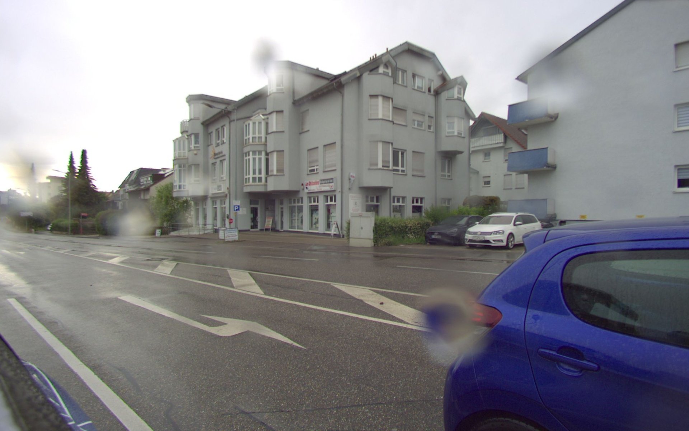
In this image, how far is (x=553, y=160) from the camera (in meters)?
19.4

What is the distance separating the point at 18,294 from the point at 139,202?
175 feet

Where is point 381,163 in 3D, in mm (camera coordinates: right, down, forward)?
(2610, -3084, 22279)

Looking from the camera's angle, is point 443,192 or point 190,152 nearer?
point 443,192

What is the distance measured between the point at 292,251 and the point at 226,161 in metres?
16.2

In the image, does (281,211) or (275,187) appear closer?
(275,187)

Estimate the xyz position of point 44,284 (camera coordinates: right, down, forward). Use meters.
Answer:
(-7.24, 1.67, 8.80)

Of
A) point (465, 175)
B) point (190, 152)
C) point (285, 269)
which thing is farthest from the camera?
point (190, 152)

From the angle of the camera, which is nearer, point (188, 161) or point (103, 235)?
point (188, 161)

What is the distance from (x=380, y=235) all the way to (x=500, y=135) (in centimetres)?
2733

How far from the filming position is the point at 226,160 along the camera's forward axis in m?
29.3

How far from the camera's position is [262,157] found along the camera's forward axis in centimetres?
2713

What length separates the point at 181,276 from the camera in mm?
9355

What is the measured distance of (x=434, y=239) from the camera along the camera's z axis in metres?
16.6

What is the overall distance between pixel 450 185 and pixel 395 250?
1407cm

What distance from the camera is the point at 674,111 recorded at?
15738 millimetres

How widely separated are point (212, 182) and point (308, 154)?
37.9 ft

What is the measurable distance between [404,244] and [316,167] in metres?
10.0

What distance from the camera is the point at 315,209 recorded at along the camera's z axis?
25.8m

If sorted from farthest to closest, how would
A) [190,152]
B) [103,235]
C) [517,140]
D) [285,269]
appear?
[103,235] → [517,140] → [190,152] → [285,269]

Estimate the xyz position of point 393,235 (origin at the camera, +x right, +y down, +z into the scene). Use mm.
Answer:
(2658, 1013, 17362)

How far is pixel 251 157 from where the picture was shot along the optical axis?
27.2 m

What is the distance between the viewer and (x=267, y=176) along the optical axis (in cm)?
2732
